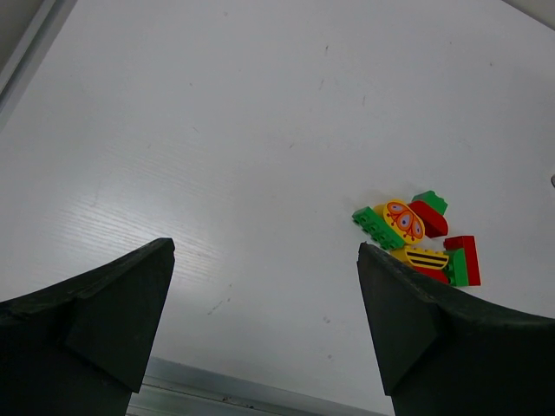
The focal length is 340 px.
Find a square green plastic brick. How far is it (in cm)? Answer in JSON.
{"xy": [455, 272], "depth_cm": 41.5}
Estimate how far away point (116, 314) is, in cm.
9.9
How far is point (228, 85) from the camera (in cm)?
41.4
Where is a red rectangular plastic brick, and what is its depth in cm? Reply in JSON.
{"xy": [463, 242], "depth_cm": 42.8}
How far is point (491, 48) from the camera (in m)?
0.56
